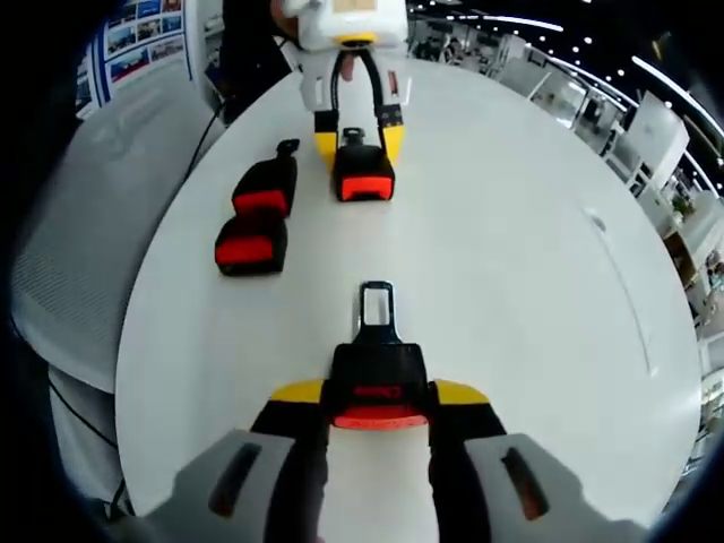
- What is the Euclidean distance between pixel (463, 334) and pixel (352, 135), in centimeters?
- About 26.5 cm
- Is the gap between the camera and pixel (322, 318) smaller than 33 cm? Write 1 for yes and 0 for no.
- 1
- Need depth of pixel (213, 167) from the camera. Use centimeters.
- About 23.9 cm
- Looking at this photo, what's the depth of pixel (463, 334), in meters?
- About 0.149 m
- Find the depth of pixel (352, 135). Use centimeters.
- About 26.9 cm
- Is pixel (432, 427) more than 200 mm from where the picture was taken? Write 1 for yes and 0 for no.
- 0
